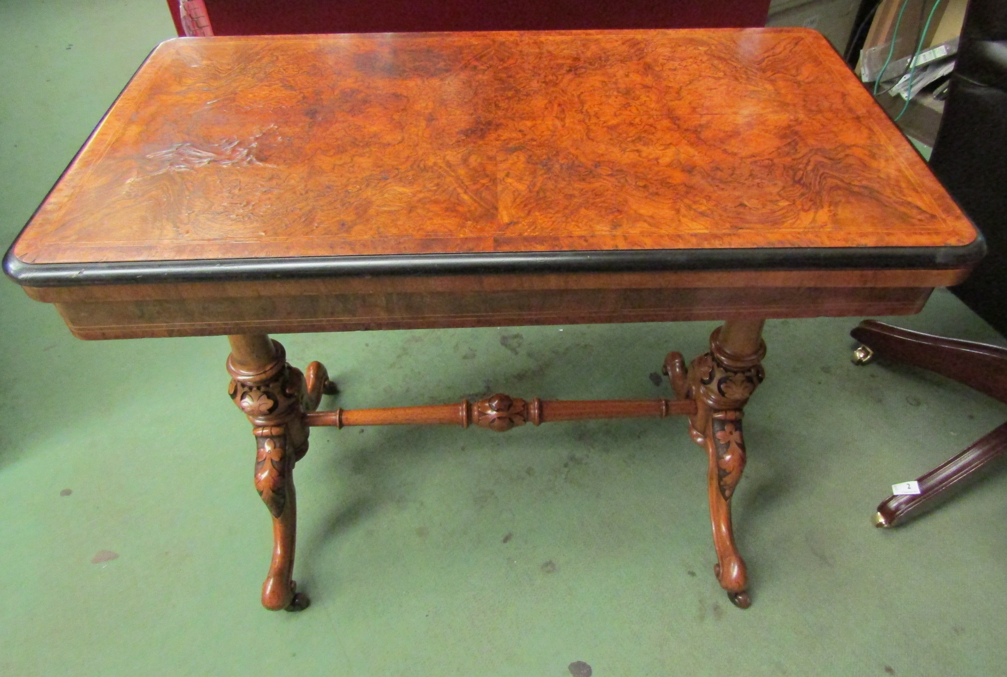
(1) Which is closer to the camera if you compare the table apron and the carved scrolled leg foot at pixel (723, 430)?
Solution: the table apron
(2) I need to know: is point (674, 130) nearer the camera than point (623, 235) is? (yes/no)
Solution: no
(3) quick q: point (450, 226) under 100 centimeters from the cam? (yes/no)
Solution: yes
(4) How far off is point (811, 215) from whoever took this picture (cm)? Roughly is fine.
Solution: around 79 centimeters
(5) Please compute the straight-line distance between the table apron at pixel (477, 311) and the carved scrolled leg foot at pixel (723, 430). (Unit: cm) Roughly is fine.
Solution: around 45 centimeters
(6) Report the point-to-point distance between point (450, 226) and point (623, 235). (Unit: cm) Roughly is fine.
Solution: around 16 centimeters
